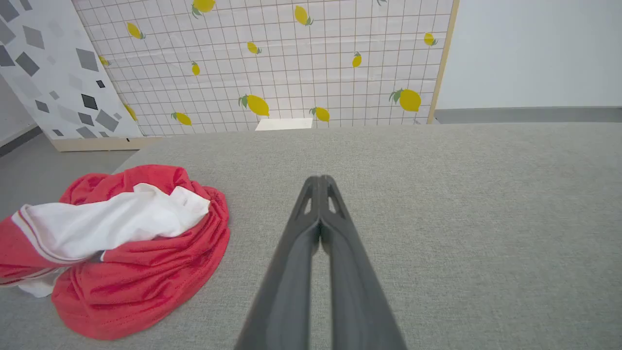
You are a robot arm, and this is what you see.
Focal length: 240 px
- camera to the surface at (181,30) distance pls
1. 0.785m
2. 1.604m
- 1
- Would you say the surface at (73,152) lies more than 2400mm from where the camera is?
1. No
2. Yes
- 1
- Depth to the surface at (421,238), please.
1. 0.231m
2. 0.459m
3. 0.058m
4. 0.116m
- 1
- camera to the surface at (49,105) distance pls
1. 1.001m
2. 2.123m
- 1
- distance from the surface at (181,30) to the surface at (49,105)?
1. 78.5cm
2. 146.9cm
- 1
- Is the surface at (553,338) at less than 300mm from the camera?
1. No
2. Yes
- 2
